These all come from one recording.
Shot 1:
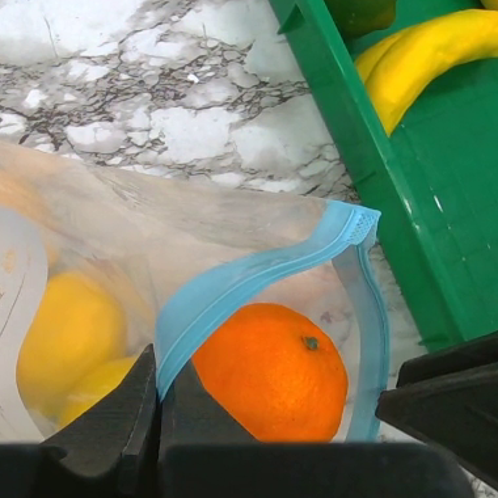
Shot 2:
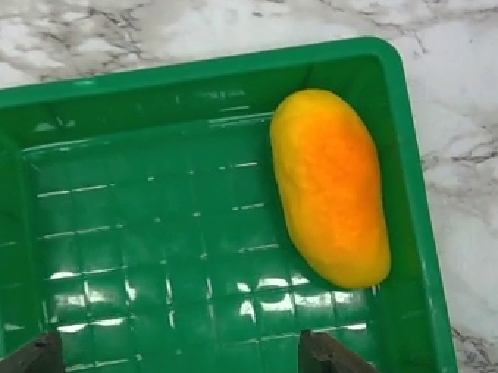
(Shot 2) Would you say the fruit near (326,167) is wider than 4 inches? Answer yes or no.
No.
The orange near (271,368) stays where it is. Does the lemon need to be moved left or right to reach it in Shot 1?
right
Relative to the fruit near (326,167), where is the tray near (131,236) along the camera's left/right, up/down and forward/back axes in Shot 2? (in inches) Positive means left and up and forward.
4.5, -1.4, 1.9
